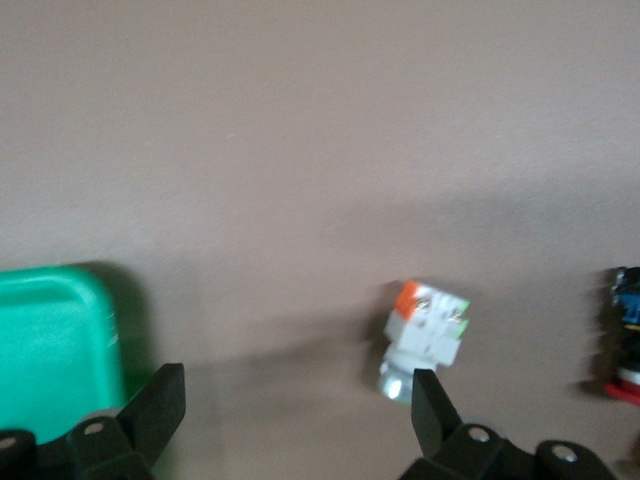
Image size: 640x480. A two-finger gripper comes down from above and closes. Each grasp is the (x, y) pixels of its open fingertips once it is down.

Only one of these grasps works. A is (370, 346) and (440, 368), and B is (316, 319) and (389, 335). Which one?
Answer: A

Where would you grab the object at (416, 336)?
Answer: [[365, 297], [468, 344]]

